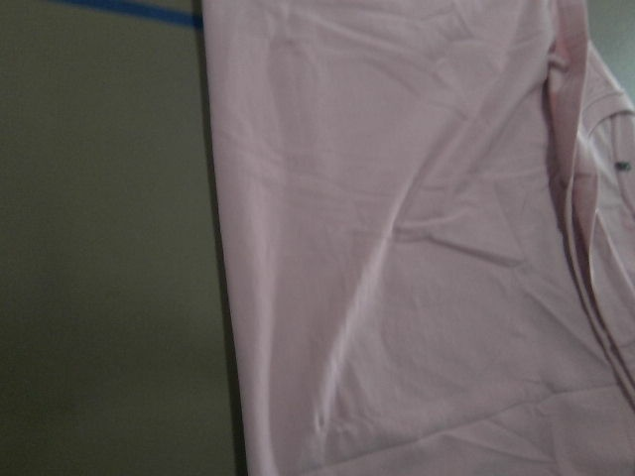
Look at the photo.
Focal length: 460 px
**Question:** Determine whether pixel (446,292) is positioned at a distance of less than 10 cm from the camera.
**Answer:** No.

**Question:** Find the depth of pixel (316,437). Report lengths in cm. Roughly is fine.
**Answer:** Close to 24 cm.

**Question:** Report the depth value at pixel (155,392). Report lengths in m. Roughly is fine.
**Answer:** Approximately 0.22 m.

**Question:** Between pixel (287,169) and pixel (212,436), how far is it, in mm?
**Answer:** Around 146 mm, point to point.

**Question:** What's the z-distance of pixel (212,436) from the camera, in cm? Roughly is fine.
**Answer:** The camera is 22 cm from pixel (212,436).

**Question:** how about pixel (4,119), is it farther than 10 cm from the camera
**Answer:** Yes.

